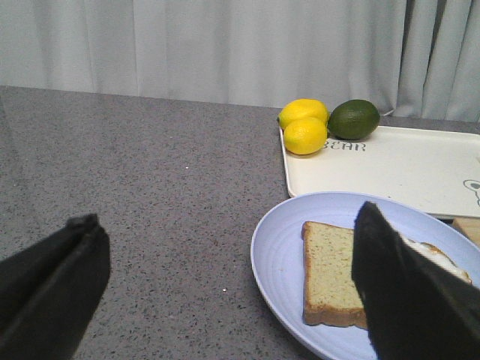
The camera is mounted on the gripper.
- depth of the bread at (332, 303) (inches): 12
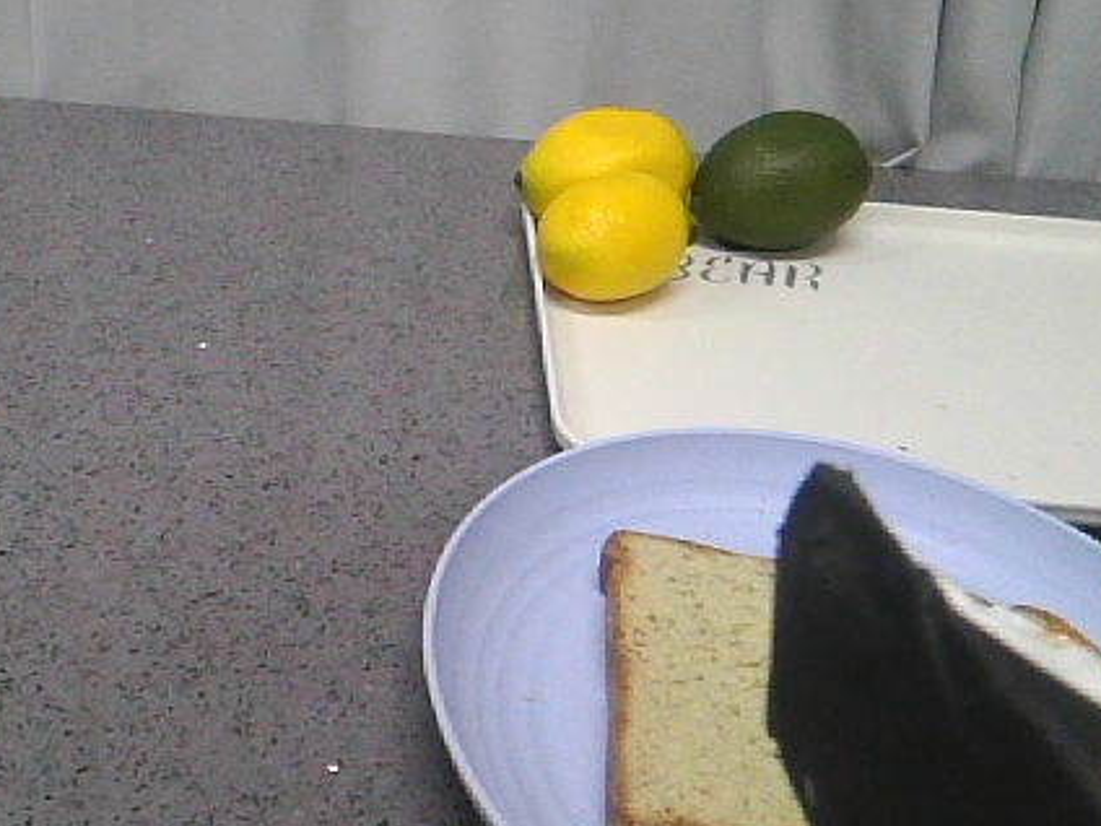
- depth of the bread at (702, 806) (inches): 12
